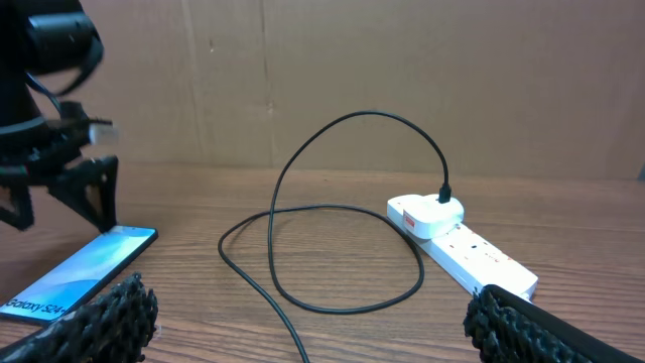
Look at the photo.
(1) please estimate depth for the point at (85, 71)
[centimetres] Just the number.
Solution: 31.8
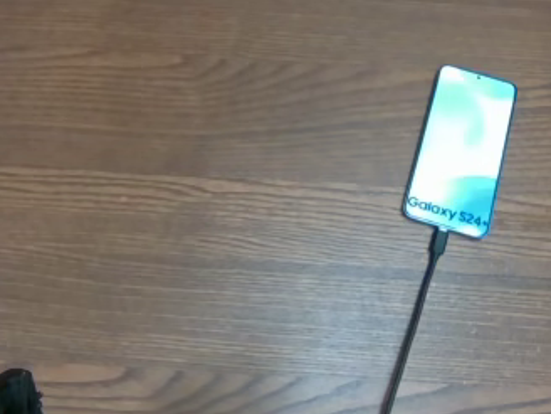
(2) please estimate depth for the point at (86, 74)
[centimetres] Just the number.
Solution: 51.4
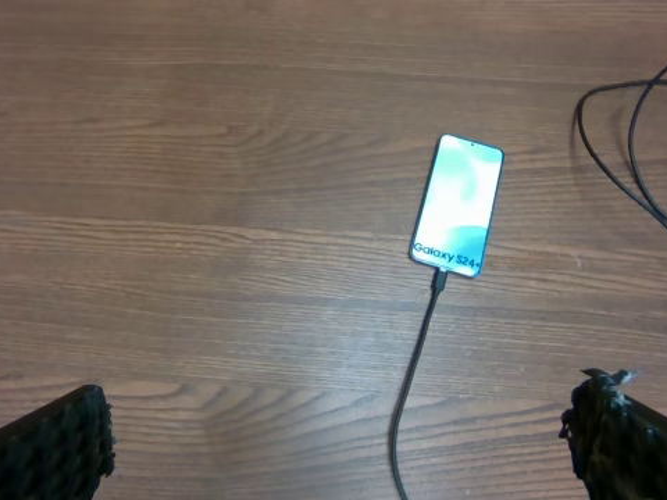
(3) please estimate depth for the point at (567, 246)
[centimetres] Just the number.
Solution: 49.1
